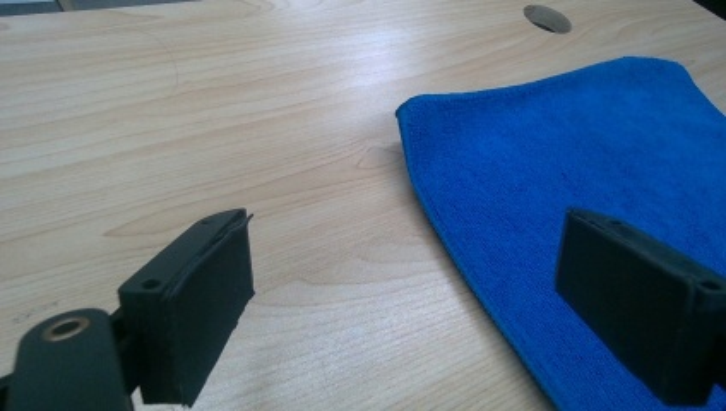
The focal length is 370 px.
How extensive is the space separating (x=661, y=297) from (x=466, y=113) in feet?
0.627

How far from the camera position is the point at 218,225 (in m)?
0.086

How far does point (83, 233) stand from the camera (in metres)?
0.164

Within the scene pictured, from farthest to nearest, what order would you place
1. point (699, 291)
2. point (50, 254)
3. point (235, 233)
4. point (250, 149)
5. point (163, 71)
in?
point (163, 71)
point (250, 149)
point (50, 254)
point (235, 233)
point (699, 291)

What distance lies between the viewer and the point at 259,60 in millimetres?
250

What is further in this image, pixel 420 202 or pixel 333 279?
pixel 420 202

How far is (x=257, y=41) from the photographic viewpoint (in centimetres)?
26.2

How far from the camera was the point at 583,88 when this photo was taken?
11.46 inches

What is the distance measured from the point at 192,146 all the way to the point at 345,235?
9.7 centimetres

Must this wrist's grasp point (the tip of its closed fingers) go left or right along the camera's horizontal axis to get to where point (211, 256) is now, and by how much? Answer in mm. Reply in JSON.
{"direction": "left", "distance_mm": 40}

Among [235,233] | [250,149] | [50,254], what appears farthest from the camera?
[250,149]

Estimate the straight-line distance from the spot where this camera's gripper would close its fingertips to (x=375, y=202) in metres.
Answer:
0.088

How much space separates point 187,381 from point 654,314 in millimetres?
88

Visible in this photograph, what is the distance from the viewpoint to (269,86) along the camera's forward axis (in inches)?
9.36

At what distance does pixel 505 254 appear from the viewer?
0.639ft

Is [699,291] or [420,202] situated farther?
[420,202]

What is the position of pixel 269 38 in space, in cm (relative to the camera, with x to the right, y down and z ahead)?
(-6.8, -12.0, 26.6)

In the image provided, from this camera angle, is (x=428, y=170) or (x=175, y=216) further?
(x=428, y=170)

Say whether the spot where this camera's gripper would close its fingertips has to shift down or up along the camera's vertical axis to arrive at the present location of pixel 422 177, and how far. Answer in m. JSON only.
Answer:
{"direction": "up", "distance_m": 0.023}

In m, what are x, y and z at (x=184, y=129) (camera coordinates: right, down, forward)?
(-0.100, -0.043, 0.206)

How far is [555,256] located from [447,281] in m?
0.066

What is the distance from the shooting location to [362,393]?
0.484ft

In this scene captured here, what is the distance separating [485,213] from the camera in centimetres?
20.8

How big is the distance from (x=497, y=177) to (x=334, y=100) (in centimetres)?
11.3

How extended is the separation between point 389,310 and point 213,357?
4.02 inches

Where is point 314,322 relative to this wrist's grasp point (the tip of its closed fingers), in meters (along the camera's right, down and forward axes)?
(-0.031, 0.043, 0.046)

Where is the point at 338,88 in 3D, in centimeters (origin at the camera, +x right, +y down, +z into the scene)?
(-1.7, -7.9, 24.8)
